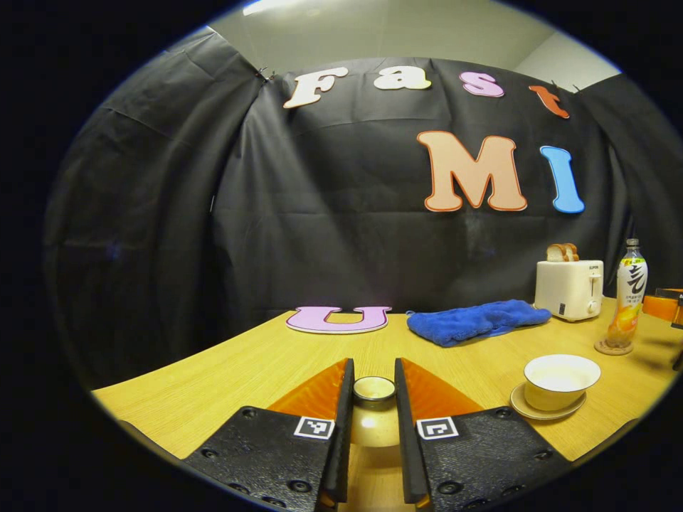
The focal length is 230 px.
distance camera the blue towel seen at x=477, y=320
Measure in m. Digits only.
0.394
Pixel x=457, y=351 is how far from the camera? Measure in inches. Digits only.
13.7
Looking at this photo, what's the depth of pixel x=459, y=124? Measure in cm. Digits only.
62.5
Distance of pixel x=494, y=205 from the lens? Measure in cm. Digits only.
60.9
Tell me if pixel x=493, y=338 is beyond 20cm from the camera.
yes
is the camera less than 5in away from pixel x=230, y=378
no
